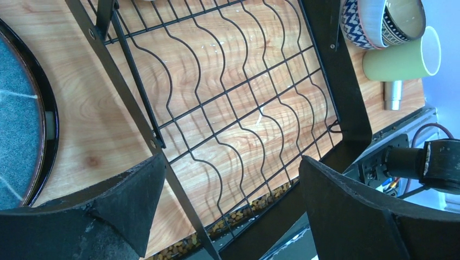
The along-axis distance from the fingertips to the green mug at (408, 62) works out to 25.5 centimetres.
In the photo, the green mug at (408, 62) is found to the right of the gripper.
